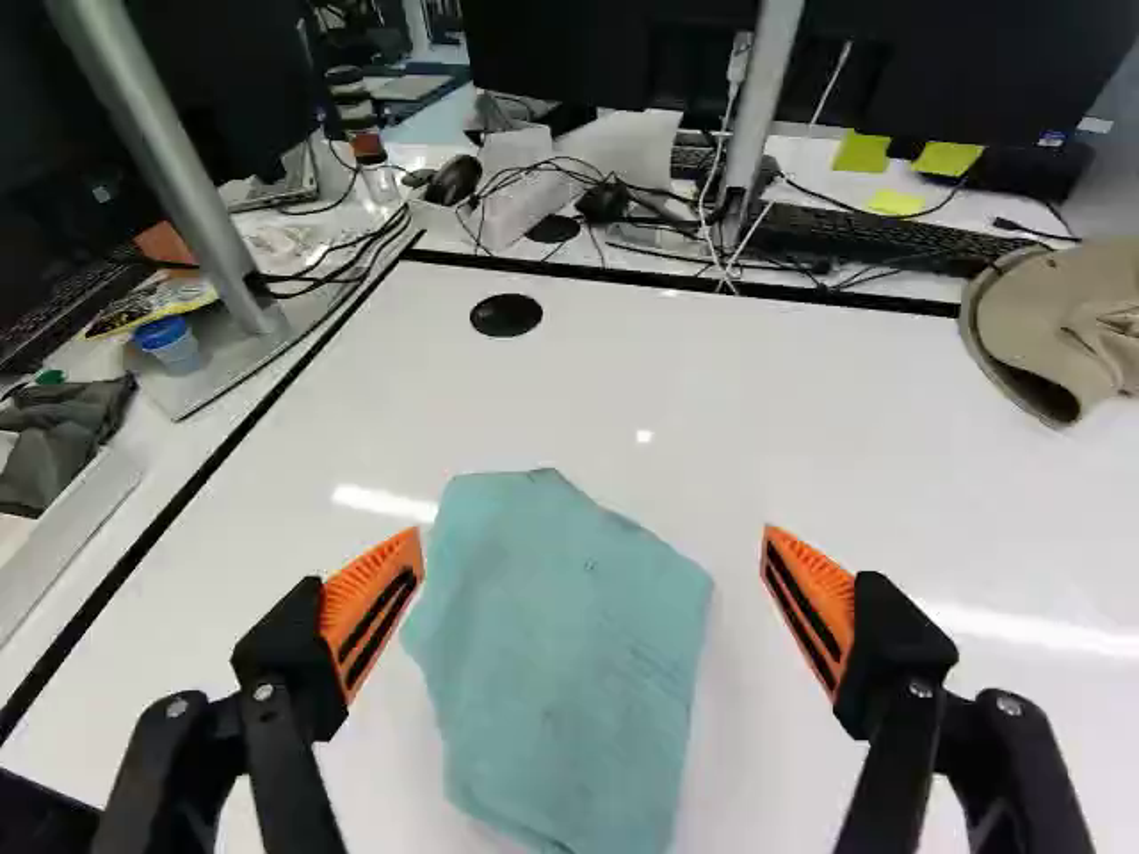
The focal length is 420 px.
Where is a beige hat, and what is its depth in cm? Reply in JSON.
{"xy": [1050, 324], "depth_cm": 47.8}
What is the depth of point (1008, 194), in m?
0.74
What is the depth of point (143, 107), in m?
0.32
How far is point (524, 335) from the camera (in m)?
0.49
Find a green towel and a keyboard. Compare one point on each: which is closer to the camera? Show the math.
Green towel: pixel (556, 627), depth: about 27.4 cm
Keyboard: pixel (796, 232), depth: about 57.3 cm
Depths: 27.4 < 57.3
Closer to the camera: green towel
